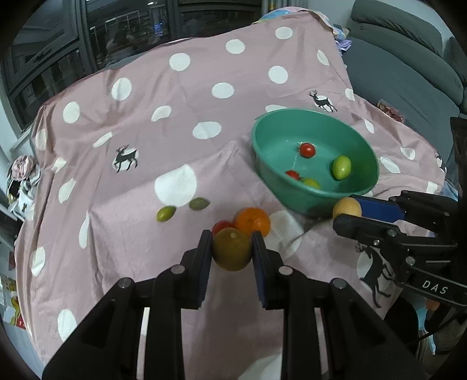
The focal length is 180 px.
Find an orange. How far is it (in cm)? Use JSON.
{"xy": [250, 219], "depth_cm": 21.3}
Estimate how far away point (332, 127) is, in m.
0.295
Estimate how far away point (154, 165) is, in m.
0.331
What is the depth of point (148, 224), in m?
0.250
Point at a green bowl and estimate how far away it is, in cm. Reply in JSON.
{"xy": [278, 135], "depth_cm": 32.3}
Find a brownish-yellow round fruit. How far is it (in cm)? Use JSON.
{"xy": [231, 245], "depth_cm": 10.3}
